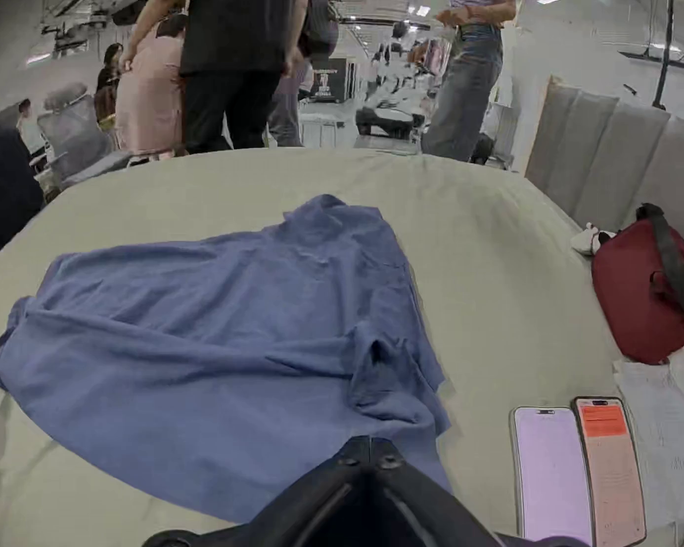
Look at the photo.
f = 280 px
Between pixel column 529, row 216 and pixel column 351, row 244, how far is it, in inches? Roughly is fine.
About 17 inches.

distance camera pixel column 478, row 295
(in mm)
About 313 millimeters.

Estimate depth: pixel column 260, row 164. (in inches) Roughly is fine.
About 28 inches.

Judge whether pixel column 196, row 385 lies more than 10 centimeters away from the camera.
Yes.

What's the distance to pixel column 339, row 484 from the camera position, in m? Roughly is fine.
About 0.07 meters.

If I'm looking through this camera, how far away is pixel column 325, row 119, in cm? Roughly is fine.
About 177 centimeters.

